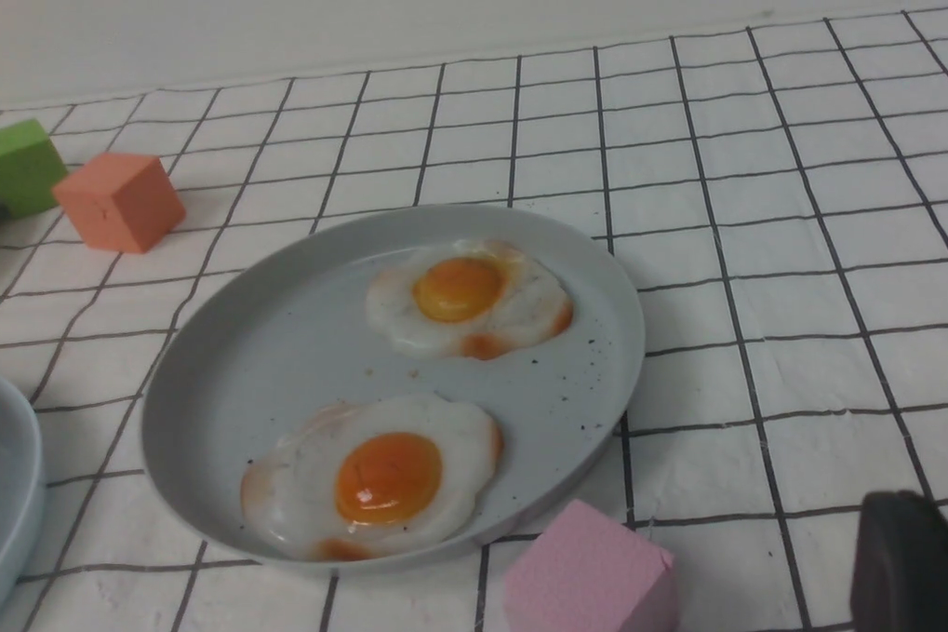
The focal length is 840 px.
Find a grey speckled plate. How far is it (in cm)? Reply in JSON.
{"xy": [267, 354], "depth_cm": 35.1}
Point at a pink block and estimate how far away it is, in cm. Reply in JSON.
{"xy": [592, 587], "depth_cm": 21.1}
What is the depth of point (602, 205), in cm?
40.6
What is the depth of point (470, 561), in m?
0.269
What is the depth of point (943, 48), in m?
0.476
